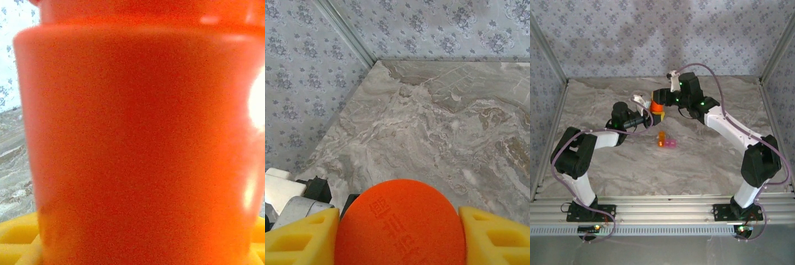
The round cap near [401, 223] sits 8 centimeters from the camera.
